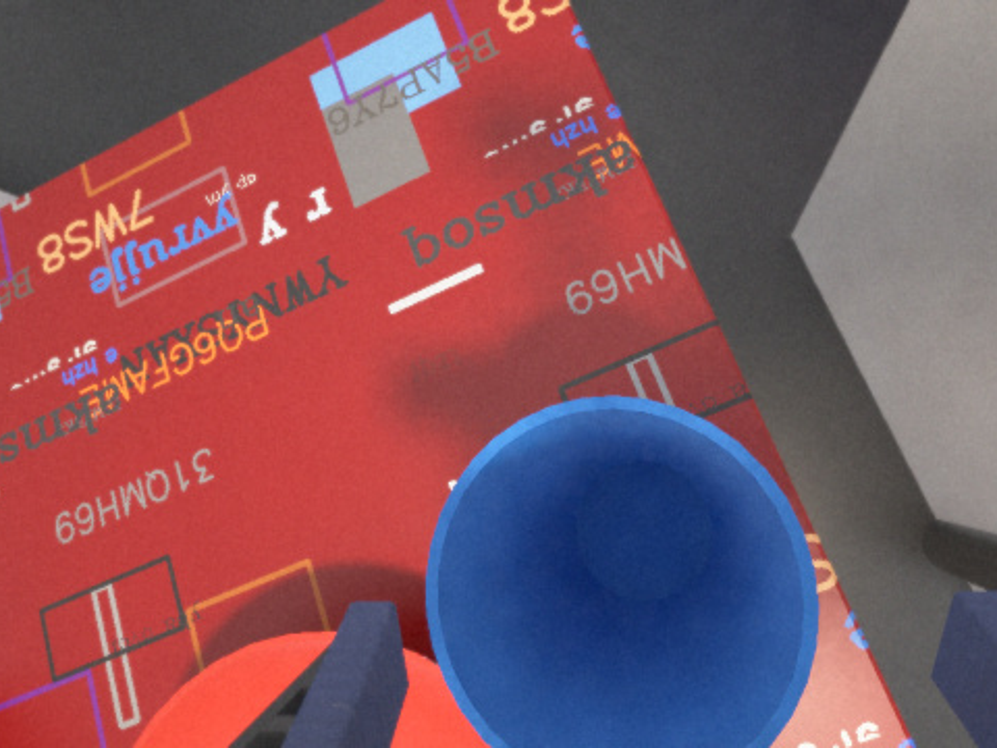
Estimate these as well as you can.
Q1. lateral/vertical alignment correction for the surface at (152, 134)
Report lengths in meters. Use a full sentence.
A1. The gripper is lined up with the surface at (152, 134) once it moves 0.247 meters to the left and 0.085 meters up.

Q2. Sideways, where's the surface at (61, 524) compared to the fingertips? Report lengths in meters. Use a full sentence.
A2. The TCP must translate sideways to align with the surface at (61, 524), by 0.277 meters to the left.

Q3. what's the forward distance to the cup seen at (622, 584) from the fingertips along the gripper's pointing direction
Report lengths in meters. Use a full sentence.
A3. The forward offset of the cup seen at (622, 584) from the gripper's fingertips along the gripper's pointing direction is 0.112 meters.

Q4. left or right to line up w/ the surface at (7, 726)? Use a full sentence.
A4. To reach the surface at (7, 726), the hand has to go left.

